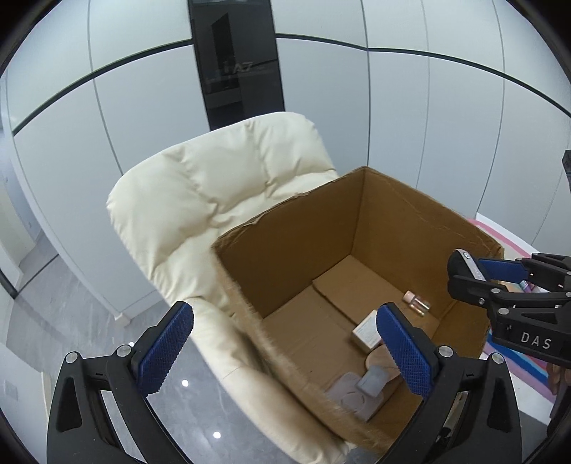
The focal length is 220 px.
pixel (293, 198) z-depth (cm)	28
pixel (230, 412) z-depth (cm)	58
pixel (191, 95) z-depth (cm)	62
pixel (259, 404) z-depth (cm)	19
